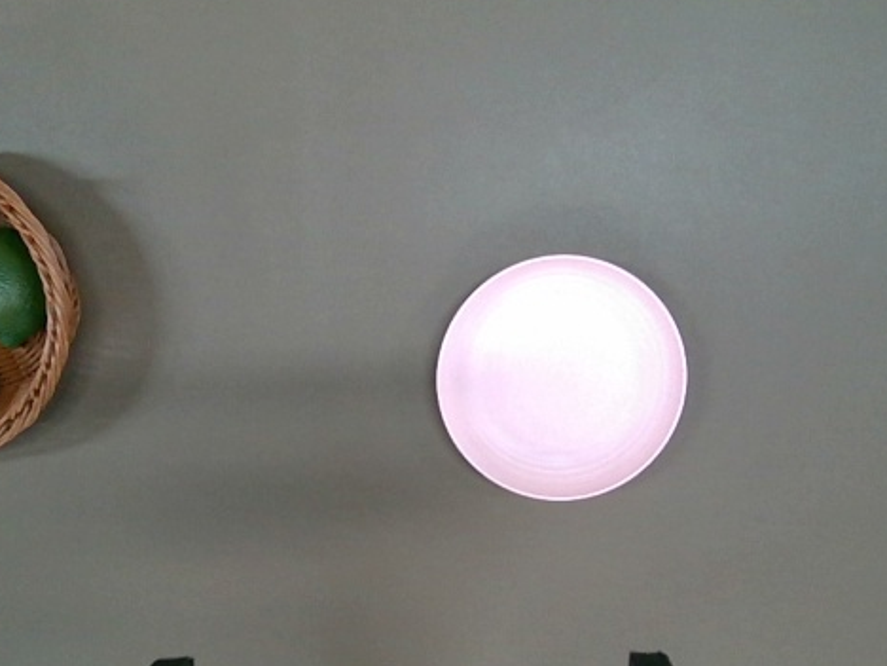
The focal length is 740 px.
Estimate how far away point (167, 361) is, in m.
0.618
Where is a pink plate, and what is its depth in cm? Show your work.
Location: (560, 369)
Endpoints: (436, 377), (685, 377)
Apparent size = 685 − 436 = 249 px
Actual size ≈ 19.8 cm
Depth = focal length × actual size / apparent size = 740 × 19.8 / 249 = 58.8 cm
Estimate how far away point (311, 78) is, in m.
0.568
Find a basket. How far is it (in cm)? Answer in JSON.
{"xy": [25, 372], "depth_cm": 60.9}
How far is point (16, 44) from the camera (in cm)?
57.2
